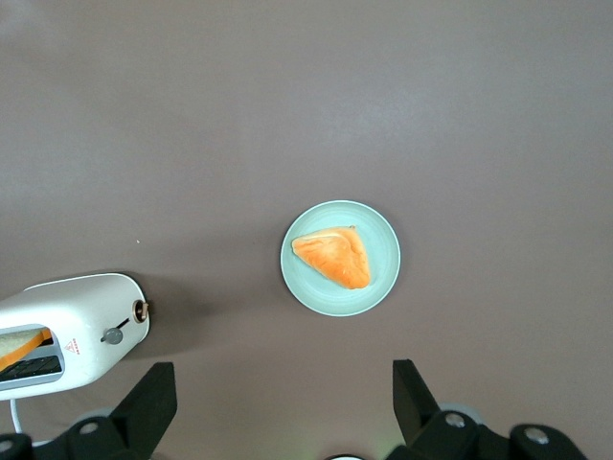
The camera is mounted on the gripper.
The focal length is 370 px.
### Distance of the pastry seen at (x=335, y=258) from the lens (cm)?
I'd say 59.3 cm.

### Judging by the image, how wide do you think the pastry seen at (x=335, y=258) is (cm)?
I'd estimate 9.6 cm.

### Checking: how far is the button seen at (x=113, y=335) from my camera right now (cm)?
It's roughly 51.6 cm from the lens.

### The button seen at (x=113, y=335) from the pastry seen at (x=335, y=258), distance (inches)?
Straight line: 13.5 in.

